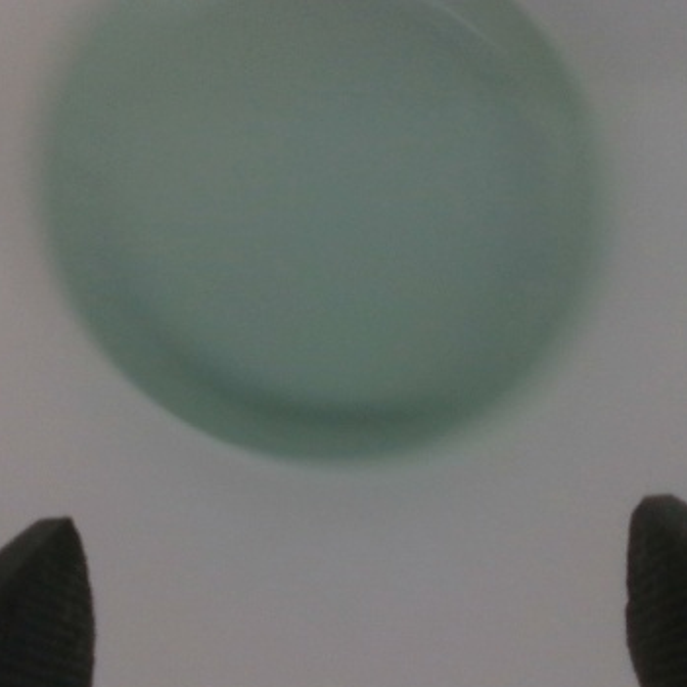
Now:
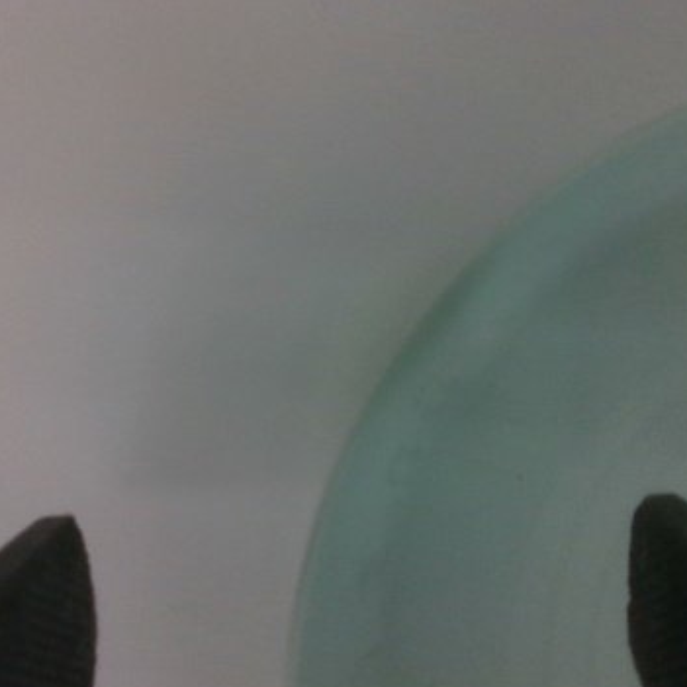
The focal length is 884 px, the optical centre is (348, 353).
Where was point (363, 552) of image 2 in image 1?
[104, 210]
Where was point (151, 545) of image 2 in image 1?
[0, 214]
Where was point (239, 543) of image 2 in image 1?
[43, 210]
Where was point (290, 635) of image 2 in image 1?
[69, 249]
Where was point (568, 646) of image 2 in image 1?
[210, 246]
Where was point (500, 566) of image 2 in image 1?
[173, 212]
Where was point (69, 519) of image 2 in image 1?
on the gripper
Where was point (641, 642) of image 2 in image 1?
on the gripper
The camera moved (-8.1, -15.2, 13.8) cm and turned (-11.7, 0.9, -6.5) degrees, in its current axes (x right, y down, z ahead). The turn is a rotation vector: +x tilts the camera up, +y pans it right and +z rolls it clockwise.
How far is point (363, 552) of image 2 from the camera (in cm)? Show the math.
Match in image 1: (104, 210)
Lens distortion: small
With the camera's turn undone = (104, 210) rotated by (11.7, -0.9, 6.5) degrees = (103, -15)
Shift in y = -15 - 552 = -567 px
Pixels from centre = -15 - 353 = -368 px
Depth = (focal length * move down - pixels from centre * move ahead) / shift = (884 * (-15.2) - (-368) * 13.8) / (-567) = (-13436.8 - (-5078.4)) / (-567) = -8358.4 / (-567) = 14.7 cm
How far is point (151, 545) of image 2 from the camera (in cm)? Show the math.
Match in image 1: (0, 214)
Lens distortion: small
With the camera's turn undone = (0, 214) rotated by (11.7, -0.9, 6.5) degrees = (-8, -24)
Shift in y = -24 - 545 = -569 px
Pixels from centre = -24 - 353 = -377 px
Depth = (focal length * move down - pixels from centre * move ahead) / shift = (884 * (-15.2) - (-377) * 13.8) / (-569) = (-13436.8 - (-5202.6)) / (-569) = -8234.2 / (-569) = 14.5 cm
